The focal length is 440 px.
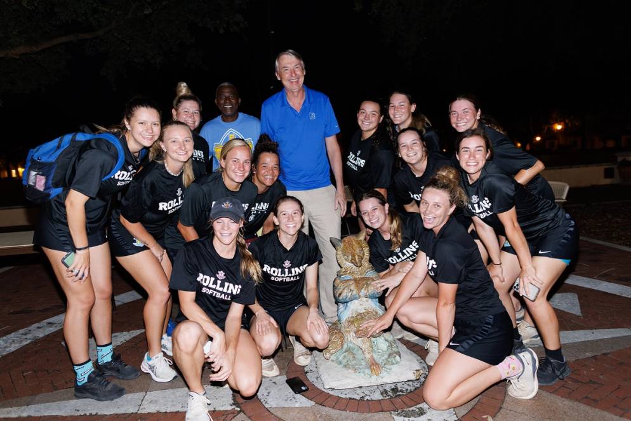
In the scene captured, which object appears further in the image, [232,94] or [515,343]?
[232,94]

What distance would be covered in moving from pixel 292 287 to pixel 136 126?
2.09 meters

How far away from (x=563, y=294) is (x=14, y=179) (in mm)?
23830

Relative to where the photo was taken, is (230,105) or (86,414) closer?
(86,414)

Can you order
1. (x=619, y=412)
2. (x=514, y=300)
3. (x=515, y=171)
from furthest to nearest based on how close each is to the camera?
(x=514, y=300) → (x=515, y=171) → (x=619, y=412)

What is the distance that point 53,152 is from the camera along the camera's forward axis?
360cm

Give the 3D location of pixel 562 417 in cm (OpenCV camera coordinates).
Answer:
(192, 161, 346)

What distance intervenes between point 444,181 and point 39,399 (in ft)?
13.6

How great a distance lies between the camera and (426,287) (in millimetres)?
4738

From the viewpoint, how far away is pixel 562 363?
3.98 m

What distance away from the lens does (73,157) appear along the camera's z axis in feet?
11.8

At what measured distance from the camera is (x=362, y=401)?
148 inches

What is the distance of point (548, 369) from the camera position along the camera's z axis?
13.0 ft

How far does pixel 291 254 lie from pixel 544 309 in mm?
2321

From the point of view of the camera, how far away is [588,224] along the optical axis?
1023 centimetres

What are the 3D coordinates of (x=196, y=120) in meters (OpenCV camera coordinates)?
(-1.40, -1.05, 5.24)

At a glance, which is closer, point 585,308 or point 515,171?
point 515,171

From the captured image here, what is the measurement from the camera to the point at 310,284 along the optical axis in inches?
174

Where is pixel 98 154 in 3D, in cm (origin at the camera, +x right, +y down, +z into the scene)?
(-171, -44, 350)

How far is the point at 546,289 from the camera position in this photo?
3.94 m

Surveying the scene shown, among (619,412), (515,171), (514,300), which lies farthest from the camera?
(514,300)

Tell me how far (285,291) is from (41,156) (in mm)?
2450

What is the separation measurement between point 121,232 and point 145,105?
1222 millimetres
